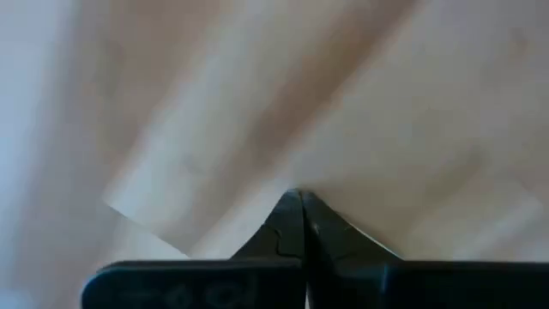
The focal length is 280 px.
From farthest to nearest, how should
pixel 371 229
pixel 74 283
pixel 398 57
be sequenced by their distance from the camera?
pixel 74 283, pixel 371 229, pixel 398 57

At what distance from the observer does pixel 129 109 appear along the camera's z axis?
9.8cm

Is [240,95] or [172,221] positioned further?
[172,221]

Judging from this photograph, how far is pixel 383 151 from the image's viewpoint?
0.096 meters

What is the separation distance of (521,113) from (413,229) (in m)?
0.053

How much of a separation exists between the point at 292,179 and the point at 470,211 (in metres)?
0.067

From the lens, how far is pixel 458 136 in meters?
0.092

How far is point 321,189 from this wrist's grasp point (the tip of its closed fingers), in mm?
11

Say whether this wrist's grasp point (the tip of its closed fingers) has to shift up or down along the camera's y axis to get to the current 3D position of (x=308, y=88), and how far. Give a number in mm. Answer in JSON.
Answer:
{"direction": "up", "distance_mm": 41}

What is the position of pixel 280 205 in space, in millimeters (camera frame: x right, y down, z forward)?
(1, 16, 90)

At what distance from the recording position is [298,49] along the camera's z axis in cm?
8.6

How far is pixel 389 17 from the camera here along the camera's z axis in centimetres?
8.1

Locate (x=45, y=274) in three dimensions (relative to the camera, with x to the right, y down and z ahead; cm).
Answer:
(-11.3, 5.7, 13.4)

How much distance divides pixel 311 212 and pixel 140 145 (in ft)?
0.223

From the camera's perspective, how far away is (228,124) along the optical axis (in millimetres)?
98

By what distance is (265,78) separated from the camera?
0.297ft

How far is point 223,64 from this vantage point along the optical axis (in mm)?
90

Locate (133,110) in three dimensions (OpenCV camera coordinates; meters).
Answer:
(-0.051, -0.017, 0.098)

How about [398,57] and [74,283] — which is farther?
[74,283]

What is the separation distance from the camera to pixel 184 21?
86 mm

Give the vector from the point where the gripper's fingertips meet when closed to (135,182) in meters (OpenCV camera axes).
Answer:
(-0.066, -0.009, 0.000)

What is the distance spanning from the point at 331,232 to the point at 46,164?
11.4 cm

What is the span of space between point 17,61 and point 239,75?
7.8 cm

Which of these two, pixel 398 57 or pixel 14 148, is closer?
pixel 398 57

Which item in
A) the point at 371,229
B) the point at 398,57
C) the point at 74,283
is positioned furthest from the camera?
the point at 74,283

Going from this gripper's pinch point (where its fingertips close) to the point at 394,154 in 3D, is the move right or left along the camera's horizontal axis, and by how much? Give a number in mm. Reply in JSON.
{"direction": "right", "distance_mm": 31}
